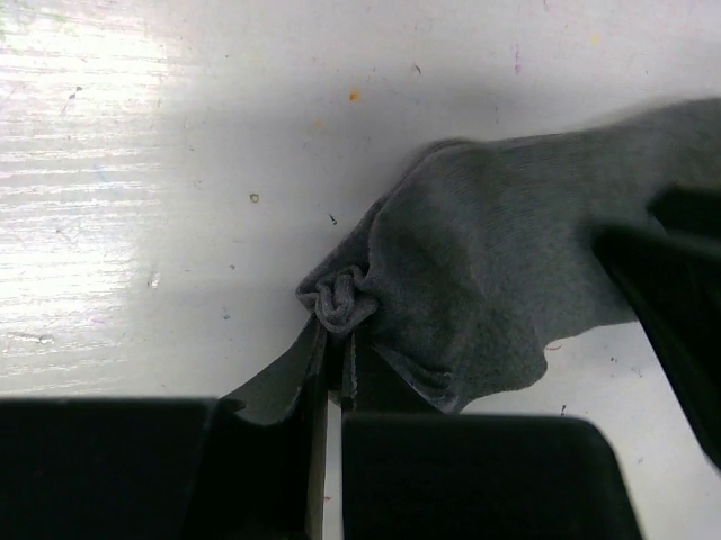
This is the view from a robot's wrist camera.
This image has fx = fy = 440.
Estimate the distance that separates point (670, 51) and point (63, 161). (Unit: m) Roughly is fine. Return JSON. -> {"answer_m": 0.21}
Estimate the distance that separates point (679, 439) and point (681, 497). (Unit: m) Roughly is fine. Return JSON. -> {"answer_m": 0.05}
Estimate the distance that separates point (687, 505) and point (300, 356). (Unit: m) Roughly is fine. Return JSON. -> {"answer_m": 0.30}
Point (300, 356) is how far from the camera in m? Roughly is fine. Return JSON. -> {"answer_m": 0.10}
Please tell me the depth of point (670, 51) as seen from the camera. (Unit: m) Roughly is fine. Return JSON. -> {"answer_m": 0.16}
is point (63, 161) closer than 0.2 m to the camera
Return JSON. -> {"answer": true}
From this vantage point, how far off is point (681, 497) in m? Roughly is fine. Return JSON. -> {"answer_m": 0.26}
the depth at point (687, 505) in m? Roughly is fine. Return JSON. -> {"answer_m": 0.27}
